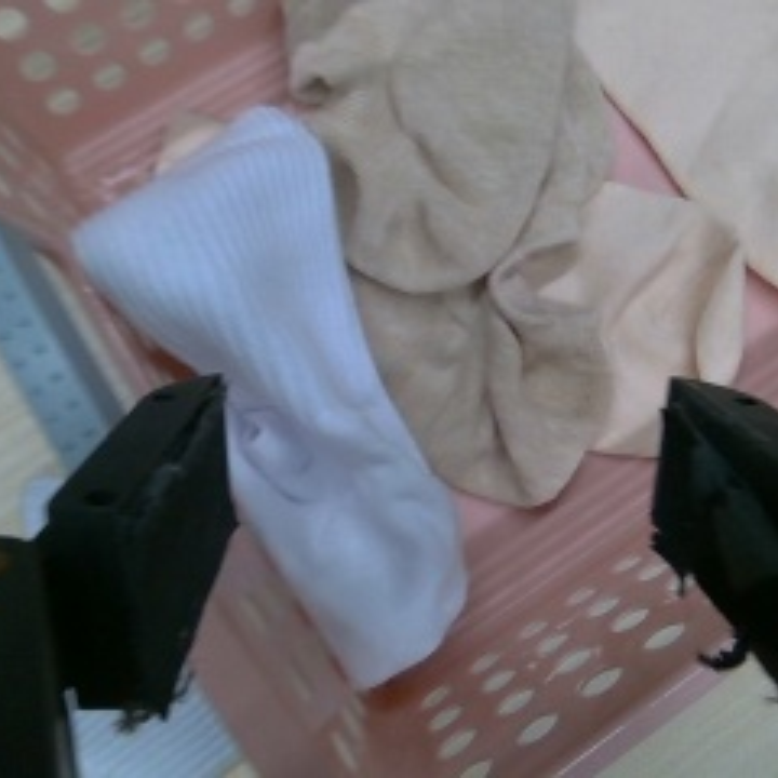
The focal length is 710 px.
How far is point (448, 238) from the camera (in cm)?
19.4
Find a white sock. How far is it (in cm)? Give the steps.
Location: (212, 260)
Edge pixels: (176, 166), (459, 608)
Apparent span = sqrt((459 - 176)**2 + (608 - 166)**2) = 525 px
Actual span ~ 12.9 cm
Depth = focal length * actual span / apparent span = 710 * 12.9 / 525 = 17.4 cm
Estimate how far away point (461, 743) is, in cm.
14.5
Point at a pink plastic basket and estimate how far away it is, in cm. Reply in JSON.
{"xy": [27, 89], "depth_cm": 19.0}
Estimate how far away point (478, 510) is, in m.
0.20
